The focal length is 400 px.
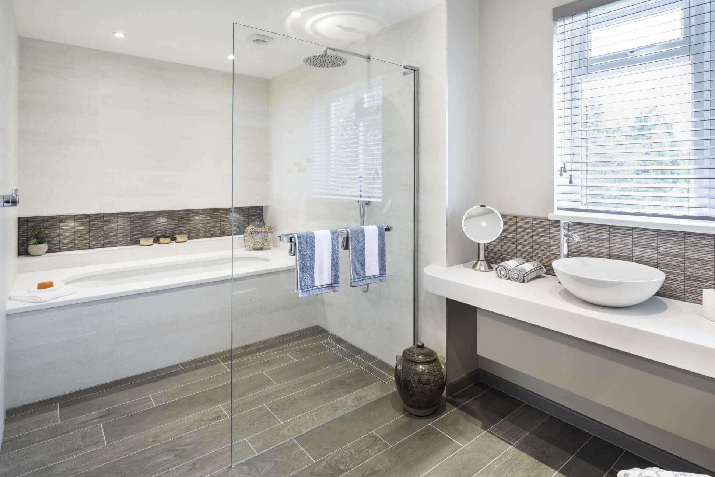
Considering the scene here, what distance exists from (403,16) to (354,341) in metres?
2.09

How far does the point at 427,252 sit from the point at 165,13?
2.28 m

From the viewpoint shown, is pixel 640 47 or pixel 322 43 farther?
pixel 322 43

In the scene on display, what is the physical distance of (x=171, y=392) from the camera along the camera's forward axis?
2.71 m

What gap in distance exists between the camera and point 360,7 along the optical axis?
2.46m

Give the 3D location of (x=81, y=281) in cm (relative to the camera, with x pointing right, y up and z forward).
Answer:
(-222, -34, 335)

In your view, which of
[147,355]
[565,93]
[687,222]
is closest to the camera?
[687,222]

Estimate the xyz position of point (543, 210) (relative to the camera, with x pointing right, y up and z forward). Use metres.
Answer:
(1.13, 0.17, 2.40)

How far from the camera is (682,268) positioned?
1.87m

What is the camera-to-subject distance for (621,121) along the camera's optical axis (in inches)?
81.6

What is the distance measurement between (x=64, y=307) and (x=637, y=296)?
3.18 meters

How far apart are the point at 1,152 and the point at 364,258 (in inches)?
78.2

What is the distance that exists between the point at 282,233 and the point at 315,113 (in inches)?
26.9

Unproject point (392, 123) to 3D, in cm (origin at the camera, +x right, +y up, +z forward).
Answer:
(22, 72, 251)

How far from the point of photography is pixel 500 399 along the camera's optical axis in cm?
254

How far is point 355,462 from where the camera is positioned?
78.1 inches

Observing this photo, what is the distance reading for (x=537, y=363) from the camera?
1946 millimetres

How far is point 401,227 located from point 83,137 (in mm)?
2811

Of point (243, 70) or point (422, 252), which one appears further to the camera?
point (422, 252)

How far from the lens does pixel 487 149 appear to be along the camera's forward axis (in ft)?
8.74

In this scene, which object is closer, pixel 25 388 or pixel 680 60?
pixel 680 60

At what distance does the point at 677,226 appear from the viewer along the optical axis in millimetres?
1835

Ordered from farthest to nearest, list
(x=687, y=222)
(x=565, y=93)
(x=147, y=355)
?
1. (x=147, y=355)
2. (x=565, y=93)
3. (x=687, y=222)
